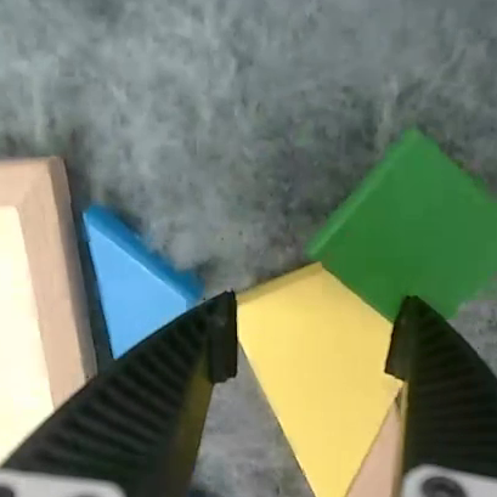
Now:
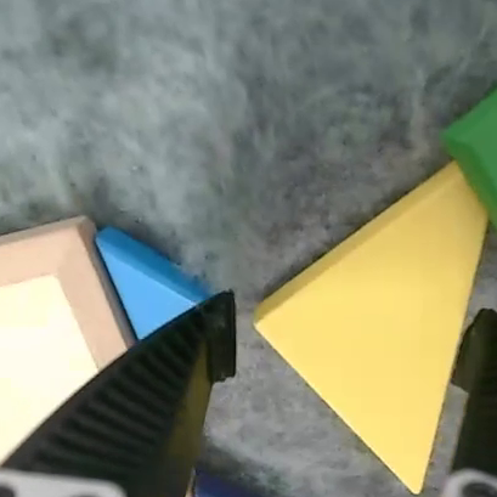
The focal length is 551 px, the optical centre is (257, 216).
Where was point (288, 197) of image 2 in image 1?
[256, 175]
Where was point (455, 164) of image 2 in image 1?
moved
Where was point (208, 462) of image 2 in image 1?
hidden
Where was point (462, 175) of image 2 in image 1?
moved
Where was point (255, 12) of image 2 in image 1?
out of view
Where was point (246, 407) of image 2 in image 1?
hidden
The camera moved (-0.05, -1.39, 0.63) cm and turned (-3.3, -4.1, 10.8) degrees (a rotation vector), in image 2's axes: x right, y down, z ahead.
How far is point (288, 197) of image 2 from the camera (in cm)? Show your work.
Match in image 1: (256, 175)
Lens distortion: small
Corrected for the turn = (256, 175) rotated by (3.3, 4.1, -10.8) degrees = (285, 140)
Shift in y = 140 - 197 = -57 px
Pixels from centre = 140 - 216 = -76 px
Depth = (focal length · move down - pixels from centre · move ahead) / shift = (551 · (-1.39) - (-76) · 0.63) / (-57) = (-765.89 - (-47.88)) / (-57) = -718.01 / (-57) = 12.6 cm
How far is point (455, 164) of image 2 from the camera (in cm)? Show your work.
Match in image 1: it moved, so can't triangulate
Depth by eye ≈ 11.9 cm
